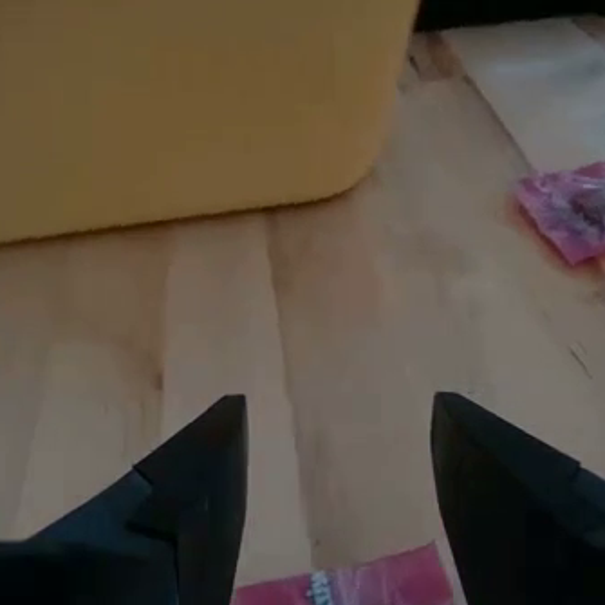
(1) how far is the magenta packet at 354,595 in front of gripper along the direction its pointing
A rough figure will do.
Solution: 0.03 m
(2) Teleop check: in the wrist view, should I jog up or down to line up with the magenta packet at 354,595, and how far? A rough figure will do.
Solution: Down: 0.08 m
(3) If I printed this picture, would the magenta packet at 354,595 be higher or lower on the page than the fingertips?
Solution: Lower
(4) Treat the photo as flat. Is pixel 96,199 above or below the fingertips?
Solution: Above
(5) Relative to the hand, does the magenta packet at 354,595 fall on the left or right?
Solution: Right
